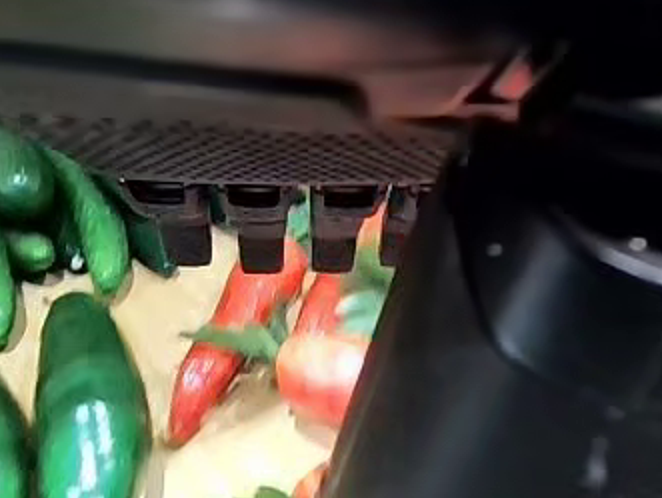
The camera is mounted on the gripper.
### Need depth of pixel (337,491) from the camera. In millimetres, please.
Roughly 70 mm.

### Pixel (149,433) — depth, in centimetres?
About 24.6 cm.

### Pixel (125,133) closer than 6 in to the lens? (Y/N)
Y

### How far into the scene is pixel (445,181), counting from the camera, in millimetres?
That's 60 mm.

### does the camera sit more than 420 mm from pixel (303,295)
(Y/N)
N

